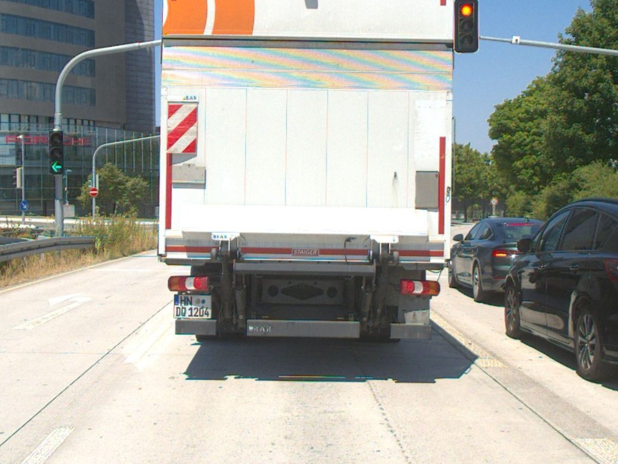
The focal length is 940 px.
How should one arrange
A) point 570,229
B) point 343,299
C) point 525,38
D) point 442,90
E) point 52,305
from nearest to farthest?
point 442,90 < point 343,299 < point 570,229 < point 52,305 < point 525,38

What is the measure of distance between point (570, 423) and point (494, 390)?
115 cm

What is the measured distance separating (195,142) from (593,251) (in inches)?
159

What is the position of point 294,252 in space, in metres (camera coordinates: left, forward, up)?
(0.13, 8.02, -0.17)

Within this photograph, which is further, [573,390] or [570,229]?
[570,229]

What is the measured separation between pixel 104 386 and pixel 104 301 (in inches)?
282

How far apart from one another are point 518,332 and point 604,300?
2954mm

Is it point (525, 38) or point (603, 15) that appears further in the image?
point (603, 15)

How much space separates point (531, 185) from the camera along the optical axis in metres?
71.8

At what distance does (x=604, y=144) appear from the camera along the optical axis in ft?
165

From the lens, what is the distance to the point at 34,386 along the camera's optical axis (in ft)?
26.2

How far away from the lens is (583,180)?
170 ft

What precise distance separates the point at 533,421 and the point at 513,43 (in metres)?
19.1

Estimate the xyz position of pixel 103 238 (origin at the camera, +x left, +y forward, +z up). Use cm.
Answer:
(580, 2654, -19)

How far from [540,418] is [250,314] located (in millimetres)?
2728

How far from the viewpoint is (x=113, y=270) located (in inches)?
870

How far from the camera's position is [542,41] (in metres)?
24.9

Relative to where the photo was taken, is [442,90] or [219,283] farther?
[219,283]

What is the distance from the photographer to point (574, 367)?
944cm

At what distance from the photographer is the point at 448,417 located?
710 cm

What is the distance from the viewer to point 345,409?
755 centimetres

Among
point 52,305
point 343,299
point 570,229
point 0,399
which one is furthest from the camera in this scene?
point 52,305

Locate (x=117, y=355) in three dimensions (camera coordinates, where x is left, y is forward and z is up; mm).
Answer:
(1956, 9679, -1208)
